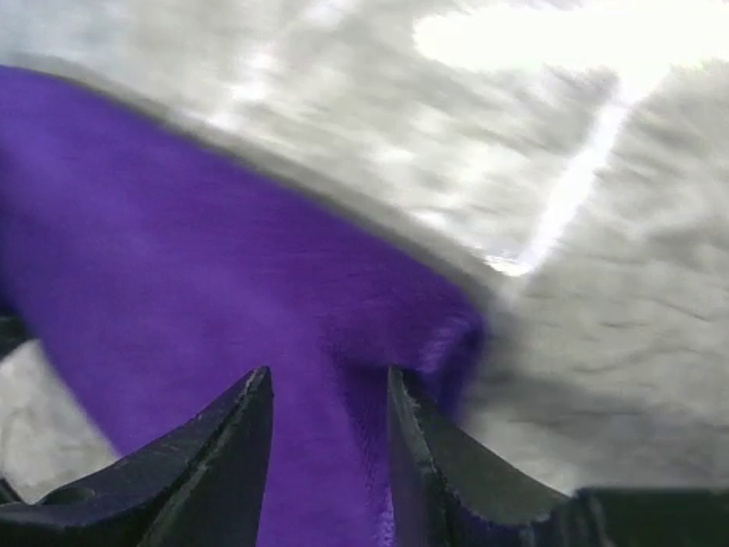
Operator: Where in the image do you see the purple cloth, and how far from the camera (in cm)?
Robot: (x=182, y=265), 20.8 cm
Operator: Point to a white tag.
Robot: There isn't a white tag in this view.
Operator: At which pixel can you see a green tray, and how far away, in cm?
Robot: The camera can't see the green tray from here.
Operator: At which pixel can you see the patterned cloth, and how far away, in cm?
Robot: No patterned cloth in view, so I can't say.
